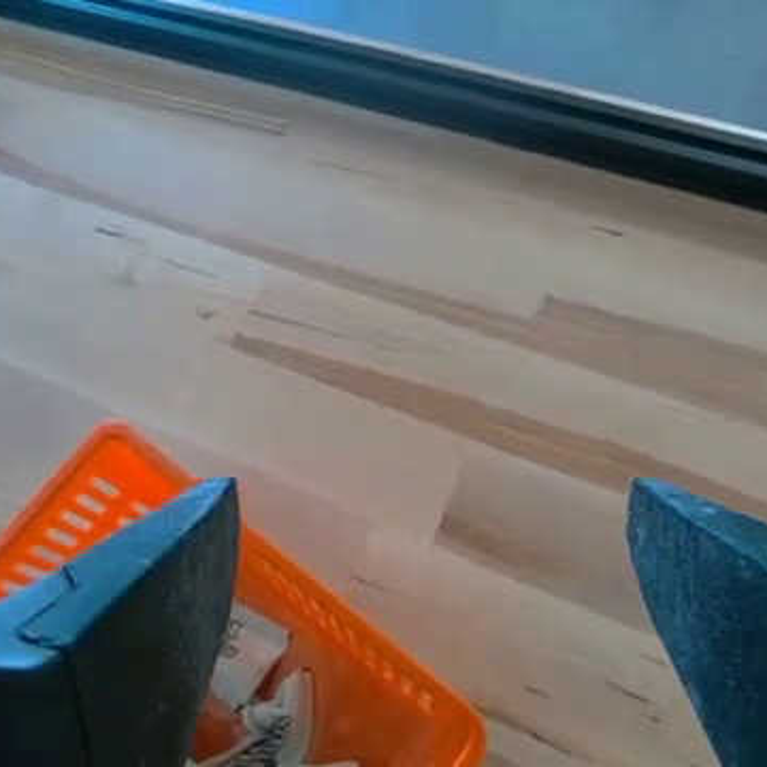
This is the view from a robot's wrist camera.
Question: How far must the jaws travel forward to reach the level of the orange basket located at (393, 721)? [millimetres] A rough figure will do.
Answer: 82 mm

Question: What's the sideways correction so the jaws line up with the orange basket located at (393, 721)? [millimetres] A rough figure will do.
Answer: 4 mm to the left

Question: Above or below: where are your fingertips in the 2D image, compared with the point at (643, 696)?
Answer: Above

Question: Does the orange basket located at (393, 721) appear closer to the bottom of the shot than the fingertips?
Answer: Yes

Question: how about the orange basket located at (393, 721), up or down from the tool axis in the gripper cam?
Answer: Down

